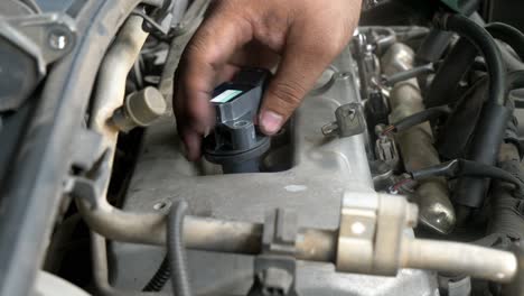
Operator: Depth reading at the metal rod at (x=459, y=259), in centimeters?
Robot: Close to 54.2 cm.
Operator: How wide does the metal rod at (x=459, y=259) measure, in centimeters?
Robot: Approximately 1.8 cm.
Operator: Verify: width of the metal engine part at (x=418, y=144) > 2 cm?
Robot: yep
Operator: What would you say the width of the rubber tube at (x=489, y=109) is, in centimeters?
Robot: 2.2 cm wide.
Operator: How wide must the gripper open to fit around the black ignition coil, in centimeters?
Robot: Just about 4.4 cm.
